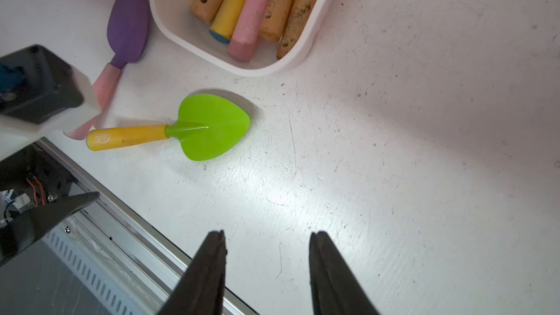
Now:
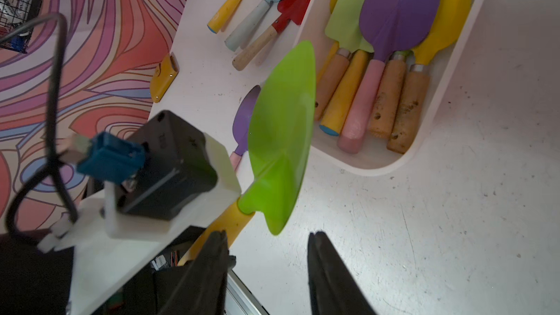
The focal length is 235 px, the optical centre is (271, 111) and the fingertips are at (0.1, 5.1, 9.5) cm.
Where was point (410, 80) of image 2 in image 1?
out of view
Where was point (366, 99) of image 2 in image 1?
out of view
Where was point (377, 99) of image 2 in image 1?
out of view
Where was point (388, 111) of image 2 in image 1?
[280, 10]
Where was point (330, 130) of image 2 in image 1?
[219, 36]
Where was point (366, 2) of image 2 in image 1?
out of view
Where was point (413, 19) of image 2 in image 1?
out of view
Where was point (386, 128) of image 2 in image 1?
[276, 29]
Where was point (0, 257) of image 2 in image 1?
out of view
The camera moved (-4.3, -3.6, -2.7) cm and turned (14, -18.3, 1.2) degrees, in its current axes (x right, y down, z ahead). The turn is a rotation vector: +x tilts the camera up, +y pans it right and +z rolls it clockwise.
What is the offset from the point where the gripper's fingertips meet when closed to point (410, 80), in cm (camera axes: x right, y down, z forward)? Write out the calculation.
Same point in image 1: out of view, so can't triangulate
Estimated depth ≈ 24.2 cm
Right of the camera ≈ 14.4 cm
Down from the camera ≈ -3.0 cm
From the fingertips = (right, down, depth) − fingertips = (14.4, -3.0, 24.2) − (0.1, 5.1, 9.5) = (14.3, -8.1, 14.7) cm
Between the fingers? no
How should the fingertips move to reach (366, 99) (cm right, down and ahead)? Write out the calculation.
Same point in image 1: out of view, so can't triangulate
Estimated depth ≈ 26.0 cm
Right of the camera = (x − centre x) × depth / focal length = (366 − 271) × 26.0 / 235 = 10.5 cm
Down from the camera = (y − centre y) × depth / focal length = (99 − 111) × 26.0 / 235 = -1.3 cm
From the fingertips = (right, down, depth) − fingertips = (10.5, -1.3, 26.0) − (0.1, 5.1, 9.5) = (10.4, -6.4, 16.5) cm
Between the fingers? no
